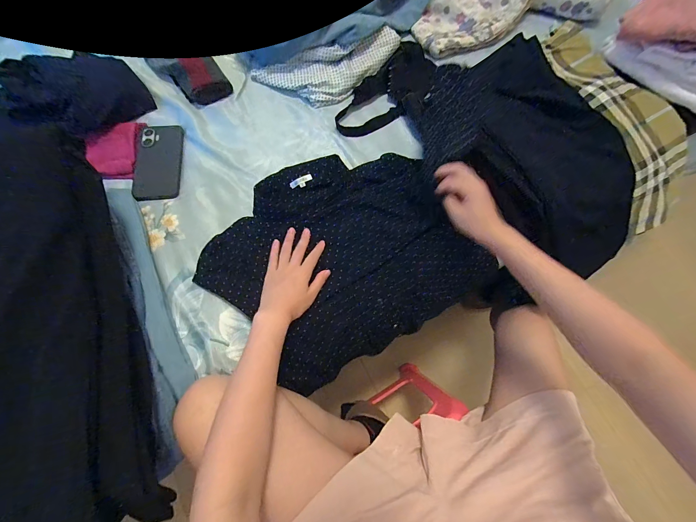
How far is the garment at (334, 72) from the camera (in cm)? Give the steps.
Edge pixels: (252, 80), (399, 35)
Actual span parallel to the image plane ≈ 32.5 cm
Span in pixels = sqrt((399 - 252)^2 + (80 - 35)^2) = 154 px
Focal length ≈ 300 px
Depth = focal length * actual span / span in pixels = 300 * 32.5 / 154 = 63.3 cm
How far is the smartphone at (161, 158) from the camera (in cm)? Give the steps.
Edge pixels: (161, 126), (155, 200)
Actual span parallel to the image plane ≈ 14.2 cm
Span in pixels = sqrt((161 - 155)^2 + (200 - 126)^2) = 74 px
Depth = focal length * actual span / span in pixels = 300 * 14.2 / 74 = 57.6 cm
